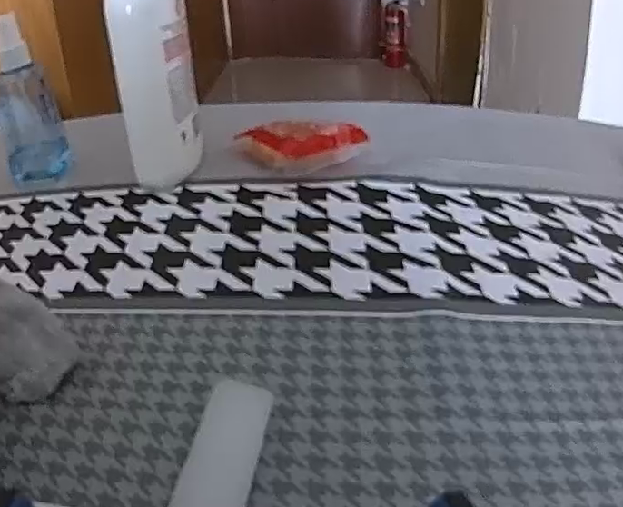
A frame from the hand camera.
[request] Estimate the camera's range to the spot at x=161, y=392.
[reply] about 7.9 inches
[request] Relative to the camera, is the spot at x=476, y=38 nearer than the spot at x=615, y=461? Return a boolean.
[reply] false
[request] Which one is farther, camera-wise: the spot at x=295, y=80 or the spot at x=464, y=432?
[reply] the spot at x=295, y=80
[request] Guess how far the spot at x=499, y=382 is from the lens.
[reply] about 8.1 inches
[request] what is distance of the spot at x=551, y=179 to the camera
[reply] about 14.3 inches
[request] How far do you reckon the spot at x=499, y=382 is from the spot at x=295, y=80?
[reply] about 127.0 inches
